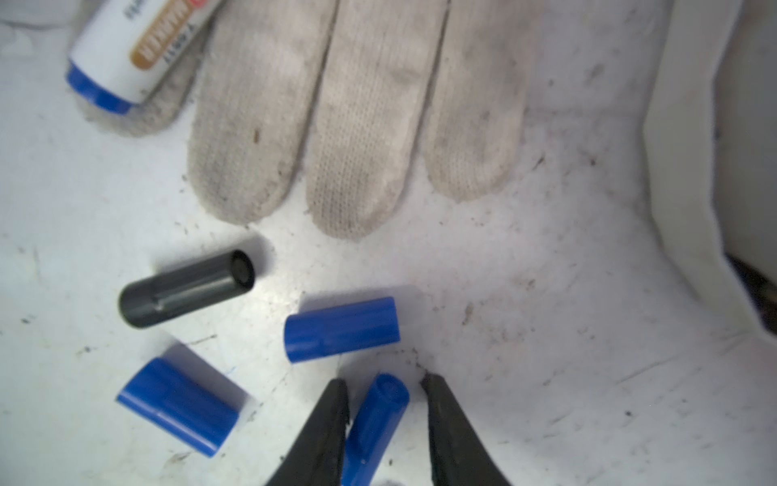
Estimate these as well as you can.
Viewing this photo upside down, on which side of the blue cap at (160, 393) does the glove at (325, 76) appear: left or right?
Left.
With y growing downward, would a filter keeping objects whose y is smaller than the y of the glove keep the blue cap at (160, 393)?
No.
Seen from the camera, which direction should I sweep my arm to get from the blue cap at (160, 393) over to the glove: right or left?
Right.
